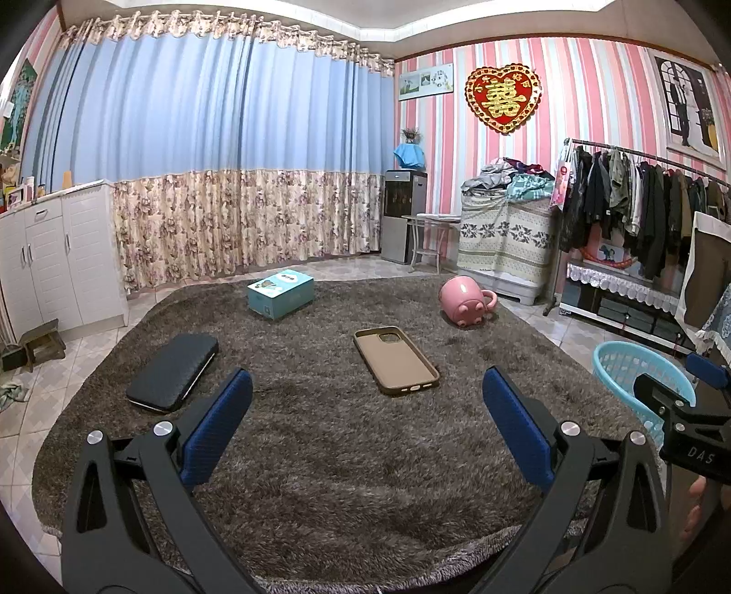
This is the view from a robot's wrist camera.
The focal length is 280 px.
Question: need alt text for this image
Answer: Wide-angle view of gripper jaws over a shaggy surface with a few small items on it, in a room with striped wallpaper and long curtains.

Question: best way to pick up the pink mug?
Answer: gently, by its handle

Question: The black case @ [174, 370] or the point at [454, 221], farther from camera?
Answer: The point at [454, 221]

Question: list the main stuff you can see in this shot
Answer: A dark case, a teal box, a phone case, a pink mug, a blue basket, a clothes rack, a white cabinet and curtains.

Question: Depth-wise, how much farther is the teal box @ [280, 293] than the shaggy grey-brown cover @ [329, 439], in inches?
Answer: 9.0 inches

